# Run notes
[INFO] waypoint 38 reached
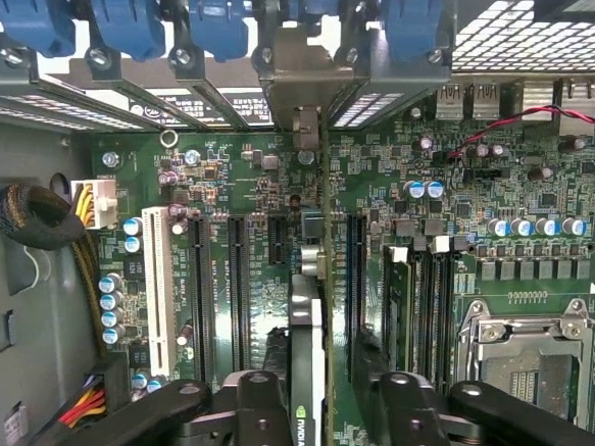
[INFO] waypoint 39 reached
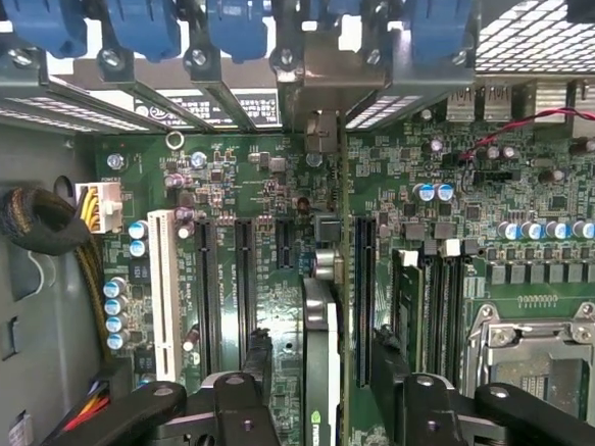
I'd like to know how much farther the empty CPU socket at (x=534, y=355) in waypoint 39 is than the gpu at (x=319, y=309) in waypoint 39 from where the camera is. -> 6.9 cm
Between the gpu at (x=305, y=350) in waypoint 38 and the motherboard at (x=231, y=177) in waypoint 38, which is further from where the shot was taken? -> the motherboard
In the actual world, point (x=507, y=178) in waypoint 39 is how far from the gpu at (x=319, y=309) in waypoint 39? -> 12.1 cm
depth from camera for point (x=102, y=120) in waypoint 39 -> 15.4 cm
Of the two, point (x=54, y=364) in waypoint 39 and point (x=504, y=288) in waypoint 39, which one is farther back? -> point (x=504, y=288) in waypoint 39
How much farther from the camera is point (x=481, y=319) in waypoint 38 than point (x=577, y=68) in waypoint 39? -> 5.4 cm
